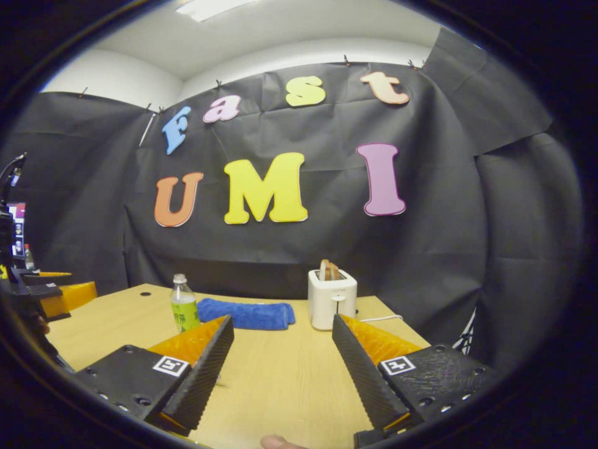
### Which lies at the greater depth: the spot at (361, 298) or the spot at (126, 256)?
the spot at (126, 256)

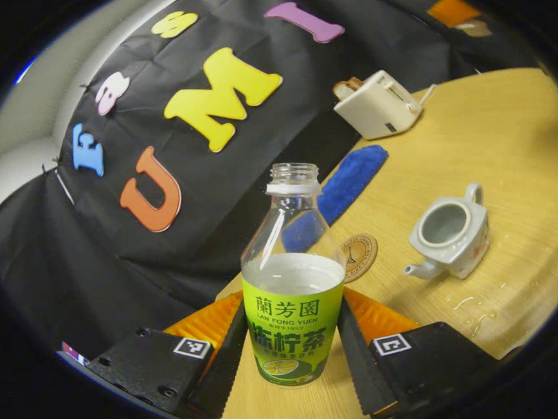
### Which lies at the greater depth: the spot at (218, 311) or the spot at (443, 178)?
the spot at (443, 178)

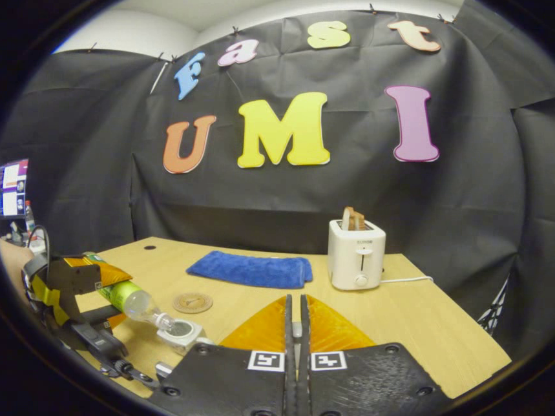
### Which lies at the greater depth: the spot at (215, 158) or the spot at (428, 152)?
the spot at (215, 158)

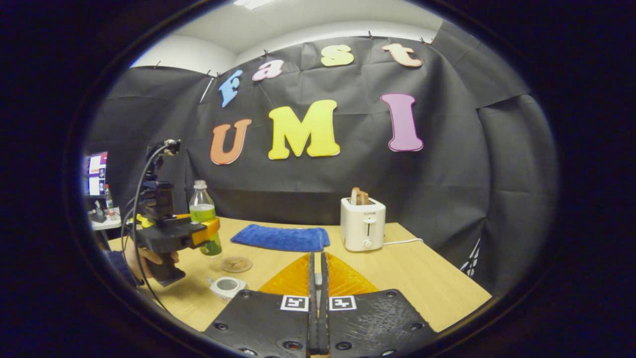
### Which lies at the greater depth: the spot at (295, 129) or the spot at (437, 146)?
the spot at (295, 129)

